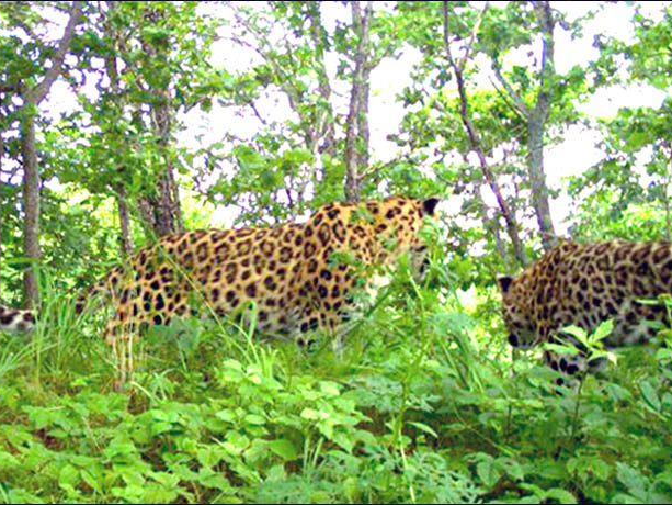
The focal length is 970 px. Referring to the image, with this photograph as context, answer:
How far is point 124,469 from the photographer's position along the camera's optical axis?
12.9ft

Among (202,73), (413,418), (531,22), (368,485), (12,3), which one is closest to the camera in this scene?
(368,485)

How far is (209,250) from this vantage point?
290 inches

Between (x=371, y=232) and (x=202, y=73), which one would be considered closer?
(x=371, y=232)

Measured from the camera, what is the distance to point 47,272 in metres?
5.60

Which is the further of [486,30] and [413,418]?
[486,30]

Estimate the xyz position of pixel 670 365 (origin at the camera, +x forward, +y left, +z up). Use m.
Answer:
(5.81, -2.01, -0.67)

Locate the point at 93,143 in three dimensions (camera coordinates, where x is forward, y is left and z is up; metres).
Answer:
(9.44, 2.35, 1.06)

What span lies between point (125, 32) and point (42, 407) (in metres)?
7.94

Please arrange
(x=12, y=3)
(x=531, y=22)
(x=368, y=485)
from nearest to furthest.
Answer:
1. (x=368, y=485)
2. (x=12, y=3)
3. (x=531, y=22)

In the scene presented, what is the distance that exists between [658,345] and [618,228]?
24.5 ft

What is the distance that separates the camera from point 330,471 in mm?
4024

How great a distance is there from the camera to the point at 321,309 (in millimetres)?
6962

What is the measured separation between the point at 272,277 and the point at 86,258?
4495mm

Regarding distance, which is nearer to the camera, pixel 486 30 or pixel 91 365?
pixel 91 365

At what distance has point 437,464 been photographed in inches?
153

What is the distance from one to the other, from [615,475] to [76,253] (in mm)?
7987

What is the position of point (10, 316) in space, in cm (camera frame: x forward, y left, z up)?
(651, 217, -43)

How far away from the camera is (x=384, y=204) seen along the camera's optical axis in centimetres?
746

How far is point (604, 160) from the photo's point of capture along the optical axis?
8.73 metres

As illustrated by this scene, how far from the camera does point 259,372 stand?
4488 millimetres

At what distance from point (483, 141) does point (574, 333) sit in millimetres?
15742

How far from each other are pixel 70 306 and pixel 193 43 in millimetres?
6488
